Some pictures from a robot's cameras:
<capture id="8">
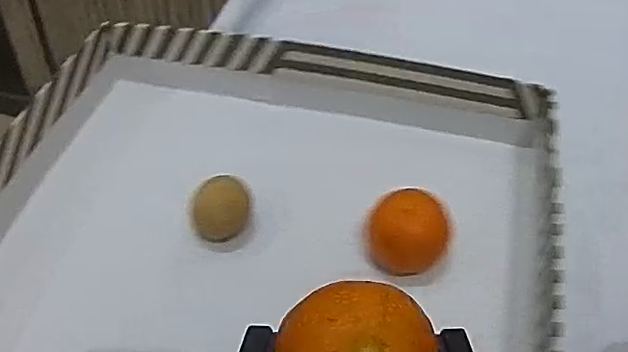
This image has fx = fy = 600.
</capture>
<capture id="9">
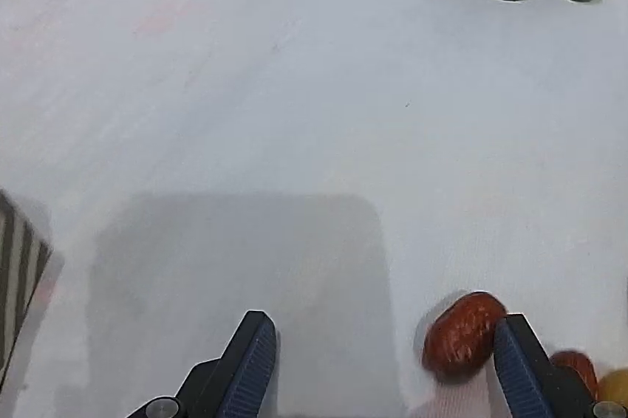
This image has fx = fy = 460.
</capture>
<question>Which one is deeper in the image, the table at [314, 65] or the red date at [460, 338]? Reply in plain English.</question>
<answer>It's the table.</answer>
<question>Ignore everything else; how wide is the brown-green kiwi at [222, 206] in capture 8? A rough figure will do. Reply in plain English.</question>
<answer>25 mm or so.</answer>
